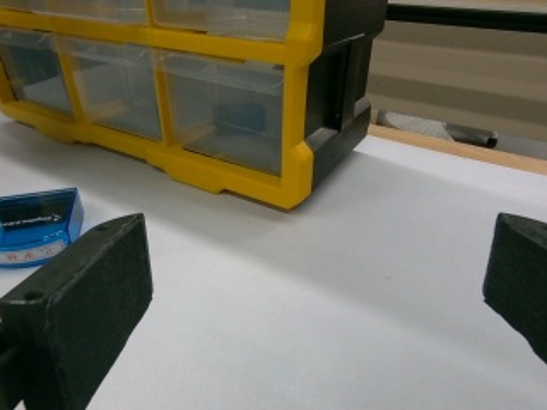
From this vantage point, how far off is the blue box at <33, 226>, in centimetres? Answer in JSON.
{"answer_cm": 24.6}

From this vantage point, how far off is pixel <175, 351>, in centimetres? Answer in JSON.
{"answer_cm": 18.0}

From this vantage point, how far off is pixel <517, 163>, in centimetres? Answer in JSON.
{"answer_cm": 40.8}

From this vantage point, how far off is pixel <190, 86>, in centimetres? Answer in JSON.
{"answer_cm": 28.4}

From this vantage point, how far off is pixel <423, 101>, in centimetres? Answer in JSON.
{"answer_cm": 131.3}

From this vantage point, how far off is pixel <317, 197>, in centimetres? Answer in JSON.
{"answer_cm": 30.4}

